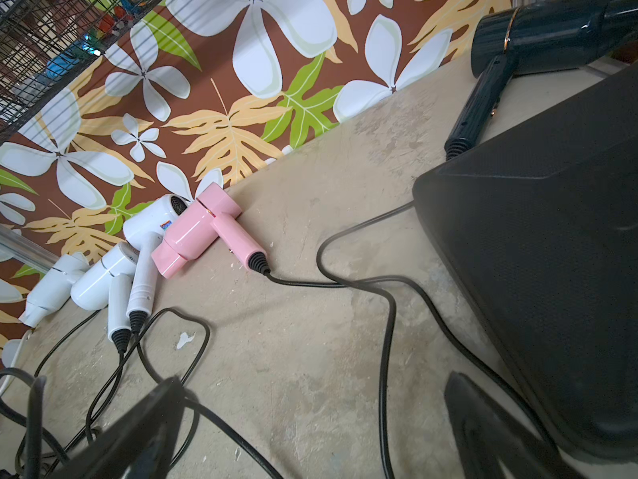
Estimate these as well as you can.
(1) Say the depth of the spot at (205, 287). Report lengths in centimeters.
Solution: ~39.7 cm.
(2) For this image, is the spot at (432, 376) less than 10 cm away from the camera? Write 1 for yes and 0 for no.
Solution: 0
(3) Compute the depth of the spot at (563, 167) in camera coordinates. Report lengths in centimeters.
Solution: ~17.8 cm.
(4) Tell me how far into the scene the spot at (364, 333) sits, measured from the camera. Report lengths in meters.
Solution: ~0.243 m.
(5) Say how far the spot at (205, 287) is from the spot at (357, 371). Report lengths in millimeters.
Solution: ~267 mm.
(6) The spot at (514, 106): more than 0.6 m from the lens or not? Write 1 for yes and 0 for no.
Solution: 0
